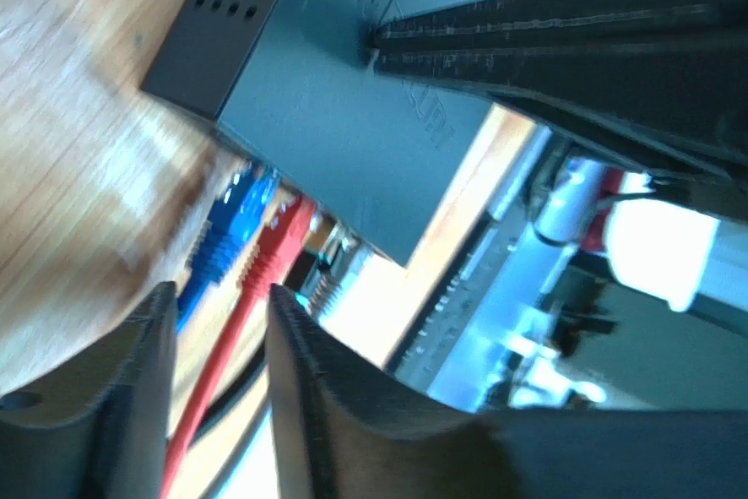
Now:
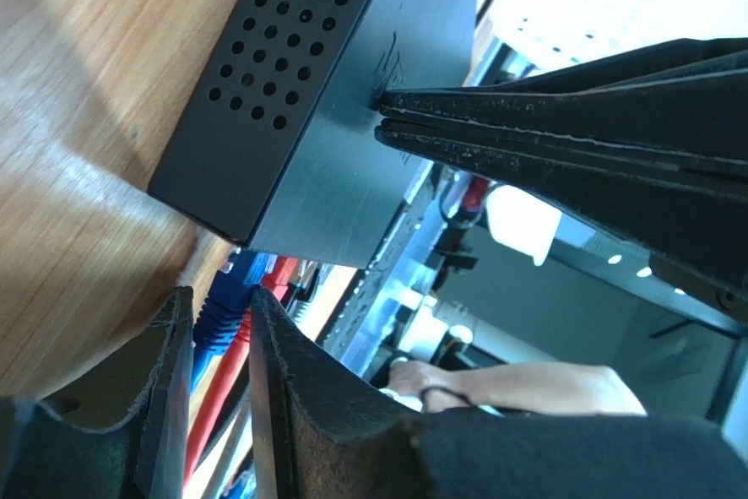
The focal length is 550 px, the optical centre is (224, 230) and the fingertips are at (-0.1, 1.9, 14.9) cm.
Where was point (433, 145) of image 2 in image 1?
[418, 63]
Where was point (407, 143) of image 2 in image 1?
[396, 67]
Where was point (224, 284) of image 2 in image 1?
[219, 211]
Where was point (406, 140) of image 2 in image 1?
[395, 63]
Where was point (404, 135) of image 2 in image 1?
[392, 57]
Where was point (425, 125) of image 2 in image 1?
[409, 43]
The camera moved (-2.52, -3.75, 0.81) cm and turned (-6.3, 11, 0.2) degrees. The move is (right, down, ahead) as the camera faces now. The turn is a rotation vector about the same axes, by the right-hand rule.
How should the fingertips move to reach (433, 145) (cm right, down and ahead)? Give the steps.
In image 1: (418, 63)
Lens distortion: small
Without the rotation = (418, 63) rotated by (6.3, -11, -0.2) degrees = (310, 4)
Shift in y = 4 - 145 = -141 px
Pixels from centre = 4 - 230 = -226 px
Depth = (focal length * move down - pixels from centre * move ahead) / shift = (550 * (-3.75) - (-226) * 0.81) / (-141) = (-2062.5 - (-183.06)) / (-141) = -1879.44 / (-141) = 13.3 cm
Right of the camera = (x - centre x) * depth / focal length = (433 - 224) * 13.3 / 550 = 5.1 cm
Down from the camera = (y - centre y) * depth / focal length = (145 - 230) * 13.3 / 550 = -2.1 cm
From the fingertips = (right, down, depth) - fingertips = (5.1, -2.1, 13.3) - (-0.1, 1.9, 14.9) = (5.2, -4.0, -1.6) cm
Would closing now pinch that exact spot? no
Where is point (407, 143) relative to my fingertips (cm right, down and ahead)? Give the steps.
In image 1: (396, 67)
Lens distortion: small
Without the rotation = (396, 67) rotated by (6.3, -11, -0.2) degrees = (289, 6)
Shift in y = 6 - 143 = -137 px
Pixels from centre = 6 - 230 = -224 px
Depth = (focal length * move down - pixels from centre * move ahead) / shift = (550 * (-3.75) - (-224) * 0.81) / (-137) = (-2062.5 - (-181.44)) / (-137) = -1881.06 / (-137) = 13.7 cm
Right of the camera = (x - centre x) * depth / focal length = (407 - 224) * 13.7 / 550 = 4.6 cm
Down from the camera = (y - centre y) * depth / focal length = (143 - 230) * 13.7 / 550 = -2.2 cm
From the fingertips = (right, down, depth) - fingertips = (4.6, -2.2, 13.7) - (-0.1, 1.9, 14.9) = (4.7, -4.1, -1.2) cm
Would closing now pinch that exact spot? no
